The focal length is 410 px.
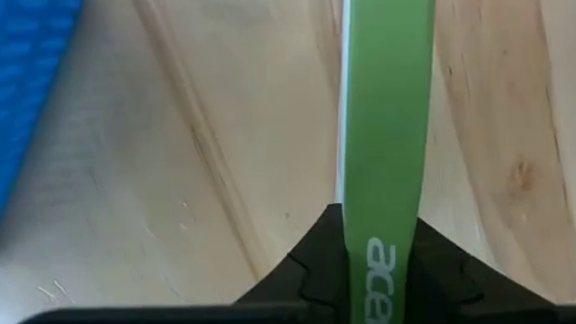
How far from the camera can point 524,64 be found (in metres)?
0.151

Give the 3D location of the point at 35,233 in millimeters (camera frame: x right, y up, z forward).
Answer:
(-101, -29, 174)

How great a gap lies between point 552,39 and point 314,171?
10.8cm

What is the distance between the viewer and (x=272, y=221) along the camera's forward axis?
171 mm

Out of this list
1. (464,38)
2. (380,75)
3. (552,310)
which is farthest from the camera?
(464,38)

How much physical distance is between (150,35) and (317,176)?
8.2 centimetres

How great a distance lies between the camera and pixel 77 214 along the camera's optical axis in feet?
0.562

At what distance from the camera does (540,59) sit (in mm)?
150

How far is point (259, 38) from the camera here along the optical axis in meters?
0.151

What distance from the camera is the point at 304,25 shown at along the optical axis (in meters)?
0.150

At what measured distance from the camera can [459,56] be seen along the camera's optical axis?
5.94 inches

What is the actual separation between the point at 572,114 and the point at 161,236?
17.8 centimetres

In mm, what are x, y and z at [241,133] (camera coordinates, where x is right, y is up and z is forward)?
(-18, 11, 161)

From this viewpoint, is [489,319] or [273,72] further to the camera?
[273,72]

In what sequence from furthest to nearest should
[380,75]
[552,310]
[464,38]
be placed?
[464,38]
[380,75]
[552,310]

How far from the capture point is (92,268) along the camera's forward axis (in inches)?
7.00

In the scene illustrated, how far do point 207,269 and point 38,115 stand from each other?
8.8 centimetres

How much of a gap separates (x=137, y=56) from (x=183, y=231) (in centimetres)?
7.1

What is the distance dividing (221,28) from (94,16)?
0.045m

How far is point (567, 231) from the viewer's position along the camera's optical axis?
17.0 centimetres

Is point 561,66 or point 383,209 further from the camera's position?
point 561,66

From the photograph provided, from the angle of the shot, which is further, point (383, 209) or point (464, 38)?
point (464, 38)

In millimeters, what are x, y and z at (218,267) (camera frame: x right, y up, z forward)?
(-29, -45, 177)
